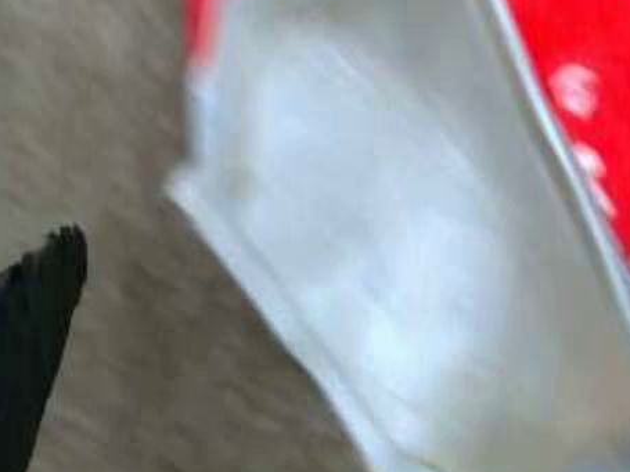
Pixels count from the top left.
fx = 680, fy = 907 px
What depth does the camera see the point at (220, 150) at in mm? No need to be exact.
144mm.

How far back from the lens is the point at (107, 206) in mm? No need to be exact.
143mm.

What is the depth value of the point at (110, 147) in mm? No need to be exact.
146mm.

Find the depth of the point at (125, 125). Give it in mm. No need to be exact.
148mm.

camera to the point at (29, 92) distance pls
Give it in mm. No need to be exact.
144mm.

